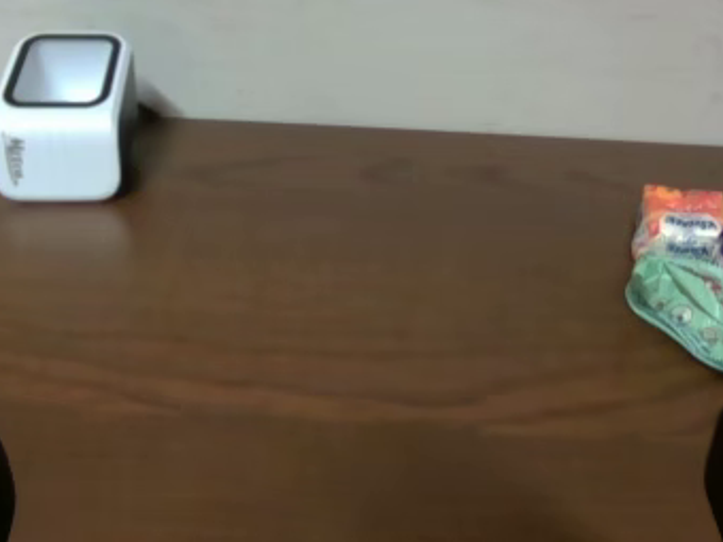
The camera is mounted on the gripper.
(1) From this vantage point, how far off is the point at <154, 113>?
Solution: 0.613 metres
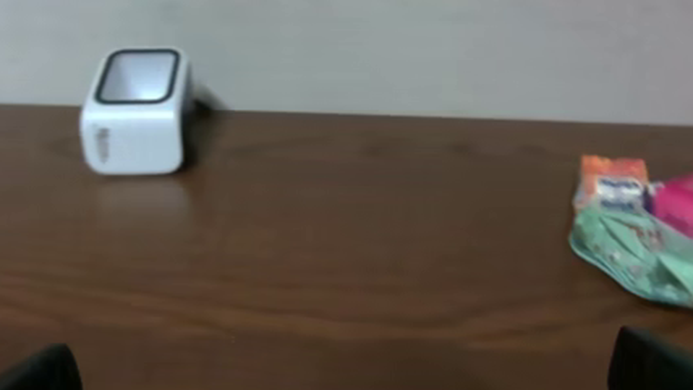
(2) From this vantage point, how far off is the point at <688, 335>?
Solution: 0.333 metres
